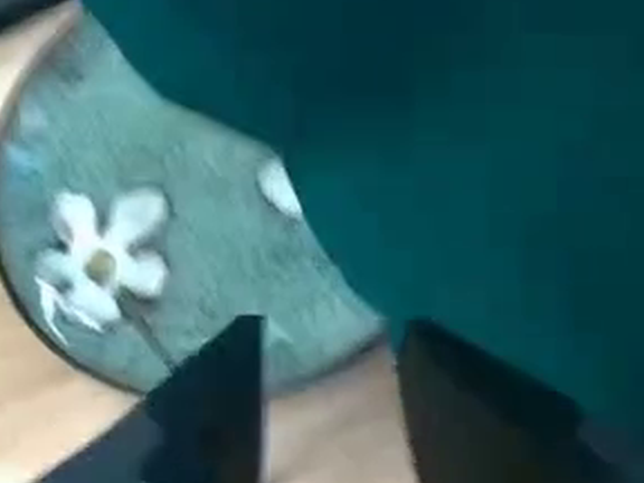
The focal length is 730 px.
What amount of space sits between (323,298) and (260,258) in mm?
33

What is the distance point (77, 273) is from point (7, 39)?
151 millimetres

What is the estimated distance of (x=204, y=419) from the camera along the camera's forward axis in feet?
0.229

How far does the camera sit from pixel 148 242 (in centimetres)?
31.2

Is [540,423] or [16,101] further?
[16,101]

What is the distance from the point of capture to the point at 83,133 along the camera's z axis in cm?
33.1

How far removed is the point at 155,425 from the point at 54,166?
0.931 feet

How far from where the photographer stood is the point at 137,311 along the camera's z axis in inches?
11.80

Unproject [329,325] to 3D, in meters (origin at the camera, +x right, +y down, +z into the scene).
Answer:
(0.002, 0.032, 0.283)

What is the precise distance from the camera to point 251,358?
8.8cm

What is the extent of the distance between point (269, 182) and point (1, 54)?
0.172 metres

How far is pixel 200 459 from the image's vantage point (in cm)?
6.2

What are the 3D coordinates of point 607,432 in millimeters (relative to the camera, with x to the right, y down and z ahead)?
(27, 18, 72)

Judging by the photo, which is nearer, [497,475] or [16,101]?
[497,475]

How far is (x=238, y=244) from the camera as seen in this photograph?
1.008ft

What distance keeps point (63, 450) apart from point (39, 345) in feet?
0.156

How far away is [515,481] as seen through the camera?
0.229ft

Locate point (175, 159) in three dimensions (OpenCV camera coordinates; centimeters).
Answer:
(-6.7, -3.7, 32.5)

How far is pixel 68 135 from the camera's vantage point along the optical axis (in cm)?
33.0
